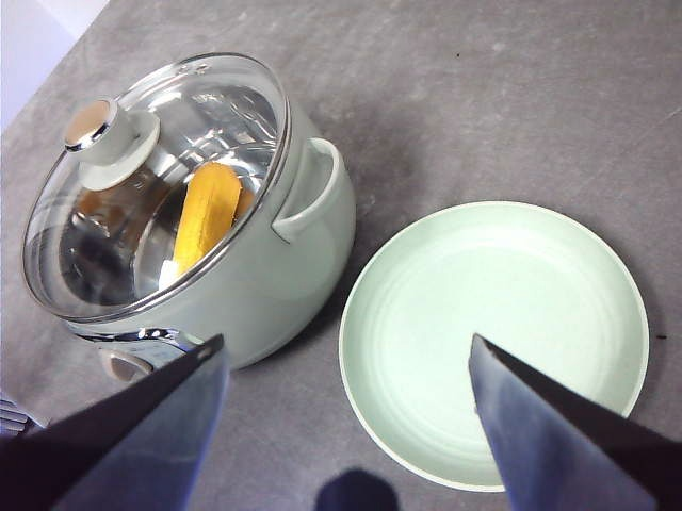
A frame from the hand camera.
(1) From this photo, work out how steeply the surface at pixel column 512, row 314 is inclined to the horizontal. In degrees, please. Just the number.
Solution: 1
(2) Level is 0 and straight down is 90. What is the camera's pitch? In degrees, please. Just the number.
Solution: 51
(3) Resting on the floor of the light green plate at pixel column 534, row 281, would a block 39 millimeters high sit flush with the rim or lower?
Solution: No.
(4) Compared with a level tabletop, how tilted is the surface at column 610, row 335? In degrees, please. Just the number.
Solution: 29
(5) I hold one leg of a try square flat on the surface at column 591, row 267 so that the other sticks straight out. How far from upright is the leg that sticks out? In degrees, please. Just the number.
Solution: 42
